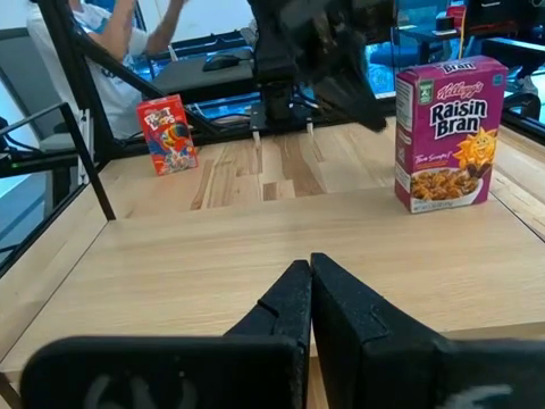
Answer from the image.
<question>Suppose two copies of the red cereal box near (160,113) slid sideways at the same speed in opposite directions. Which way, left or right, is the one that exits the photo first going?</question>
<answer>Left</answer>
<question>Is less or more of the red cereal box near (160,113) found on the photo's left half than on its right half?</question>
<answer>More</answer>
